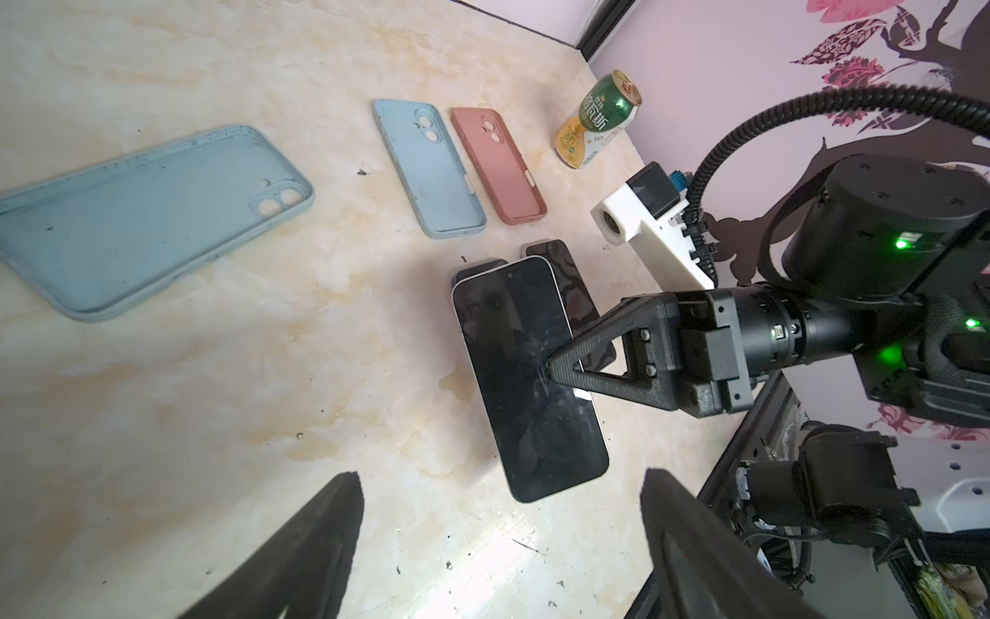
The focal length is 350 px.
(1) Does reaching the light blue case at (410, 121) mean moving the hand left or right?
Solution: Left
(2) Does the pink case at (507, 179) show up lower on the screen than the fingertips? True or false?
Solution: False
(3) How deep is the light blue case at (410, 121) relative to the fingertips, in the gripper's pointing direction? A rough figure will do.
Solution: Approximately 13 inches
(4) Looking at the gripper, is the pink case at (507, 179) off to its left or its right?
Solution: Right
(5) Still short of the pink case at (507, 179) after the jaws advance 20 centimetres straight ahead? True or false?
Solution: True
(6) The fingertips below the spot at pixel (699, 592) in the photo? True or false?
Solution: False
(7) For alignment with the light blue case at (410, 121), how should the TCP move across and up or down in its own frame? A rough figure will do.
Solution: 4 inches to the left; 3 inches up
